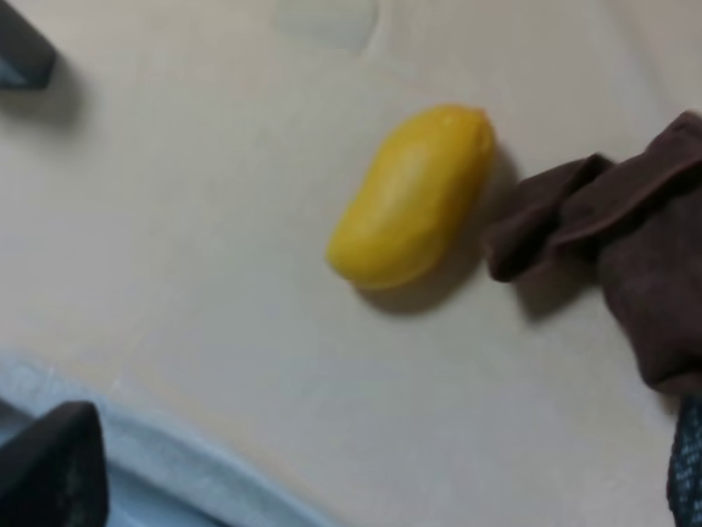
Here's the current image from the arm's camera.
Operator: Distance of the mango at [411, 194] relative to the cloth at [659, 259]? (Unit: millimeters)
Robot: ~127mm
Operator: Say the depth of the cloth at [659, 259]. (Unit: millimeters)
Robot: ~357mm
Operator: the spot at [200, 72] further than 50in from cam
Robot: no
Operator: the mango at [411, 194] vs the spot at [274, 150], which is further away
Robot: the spot at [274, 150]
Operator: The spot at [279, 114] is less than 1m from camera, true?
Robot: yes
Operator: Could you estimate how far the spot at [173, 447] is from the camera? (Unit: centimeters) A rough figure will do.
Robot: ~45cm
